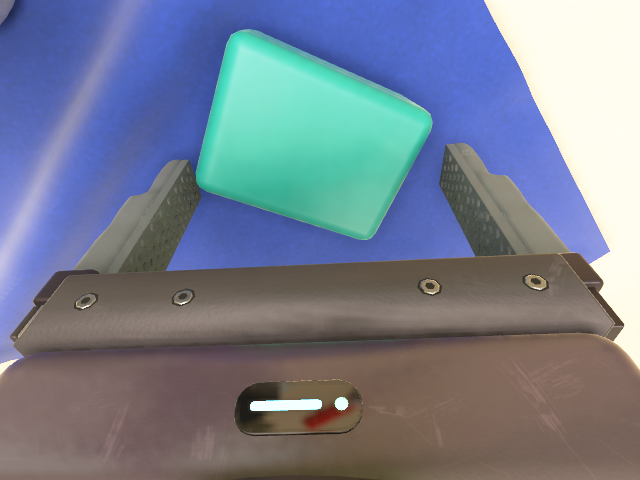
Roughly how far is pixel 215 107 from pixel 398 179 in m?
0.07

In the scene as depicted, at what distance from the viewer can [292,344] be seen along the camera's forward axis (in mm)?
64

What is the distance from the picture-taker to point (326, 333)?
65mm

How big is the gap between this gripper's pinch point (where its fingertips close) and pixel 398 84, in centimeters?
5.7

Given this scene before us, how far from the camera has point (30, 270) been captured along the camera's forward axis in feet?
0.60

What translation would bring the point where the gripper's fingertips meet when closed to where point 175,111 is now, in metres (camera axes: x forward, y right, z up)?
(0.002, -0.064, 0.028)

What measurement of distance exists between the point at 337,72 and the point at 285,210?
55 millimetres

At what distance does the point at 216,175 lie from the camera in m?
0.14

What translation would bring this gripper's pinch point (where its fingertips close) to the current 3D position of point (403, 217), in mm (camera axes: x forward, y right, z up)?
(44, 49, -18)

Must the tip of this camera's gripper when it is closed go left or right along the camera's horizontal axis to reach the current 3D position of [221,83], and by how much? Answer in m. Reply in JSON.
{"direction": "left", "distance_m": 0.032}

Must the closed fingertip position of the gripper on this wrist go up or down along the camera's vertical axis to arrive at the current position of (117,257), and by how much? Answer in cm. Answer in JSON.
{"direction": "down", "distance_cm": 3.6}

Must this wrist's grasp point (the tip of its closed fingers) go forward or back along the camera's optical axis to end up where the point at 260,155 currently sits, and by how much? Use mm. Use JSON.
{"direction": "back", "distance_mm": 28}

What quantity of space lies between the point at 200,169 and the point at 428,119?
0.09 metres

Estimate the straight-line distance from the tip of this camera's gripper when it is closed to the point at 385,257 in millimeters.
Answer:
82

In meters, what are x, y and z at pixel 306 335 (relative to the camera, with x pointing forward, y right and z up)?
(0.065, -0.002, -0.017)

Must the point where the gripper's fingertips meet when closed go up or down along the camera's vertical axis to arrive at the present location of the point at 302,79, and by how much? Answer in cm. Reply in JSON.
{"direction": "up", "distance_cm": 2.4}

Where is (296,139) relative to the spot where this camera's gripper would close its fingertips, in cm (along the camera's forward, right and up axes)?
(-3.0, -0.7, 0.6)

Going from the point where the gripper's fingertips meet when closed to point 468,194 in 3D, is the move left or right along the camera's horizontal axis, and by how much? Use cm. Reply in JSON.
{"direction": "right", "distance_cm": 5.5}

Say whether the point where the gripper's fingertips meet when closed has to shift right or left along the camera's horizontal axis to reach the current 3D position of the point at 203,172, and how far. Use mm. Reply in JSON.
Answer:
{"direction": "left", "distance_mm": 43}

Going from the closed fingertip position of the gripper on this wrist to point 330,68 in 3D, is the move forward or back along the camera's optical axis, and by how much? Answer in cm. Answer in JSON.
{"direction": "back", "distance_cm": 3.6}
